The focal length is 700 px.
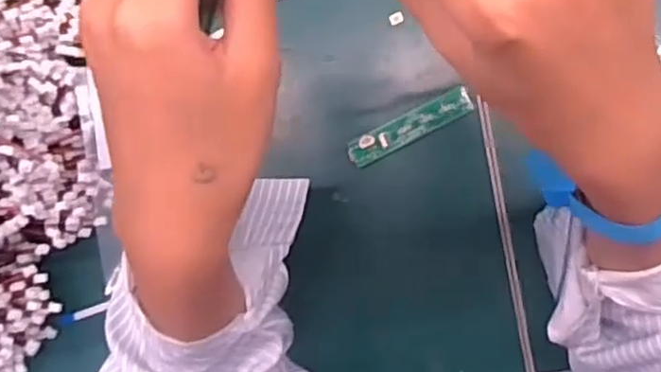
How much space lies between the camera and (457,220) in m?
0.448

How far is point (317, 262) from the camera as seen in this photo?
1.510 feet

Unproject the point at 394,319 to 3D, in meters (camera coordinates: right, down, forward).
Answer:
(0.043, 0.085, 0.455)

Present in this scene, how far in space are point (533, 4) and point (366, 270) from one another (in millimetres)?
299

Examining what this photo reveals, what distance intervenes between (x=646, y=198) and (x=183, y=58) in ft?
0.546

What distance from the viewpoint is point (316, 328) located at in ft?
1.504

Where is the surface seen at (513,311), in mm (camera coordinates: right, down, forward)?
(117, 79, 440)

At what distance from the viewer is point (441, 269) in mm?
451

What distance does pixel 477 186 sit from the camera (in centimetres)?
44.3

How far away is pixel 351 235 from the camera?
0.459 m

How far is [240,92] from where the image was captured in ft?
0.754

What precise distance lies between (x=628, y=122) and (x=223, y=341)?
0.642 ft

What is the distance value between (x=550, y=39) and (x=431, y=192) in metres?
0.269

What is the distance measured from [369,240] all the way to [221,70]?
9.94 inches

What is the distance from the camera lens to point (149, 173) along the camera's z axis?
9.40 inches

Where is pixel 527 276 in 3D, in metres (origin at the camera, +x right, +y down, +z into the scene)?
(0.126, 0.057, 0.437)

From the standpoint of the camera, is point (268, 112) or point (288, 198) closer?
point (268, 112)

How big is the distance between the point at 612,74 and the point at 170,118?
0.138 m

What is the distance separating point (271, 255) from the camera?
14.68 inches
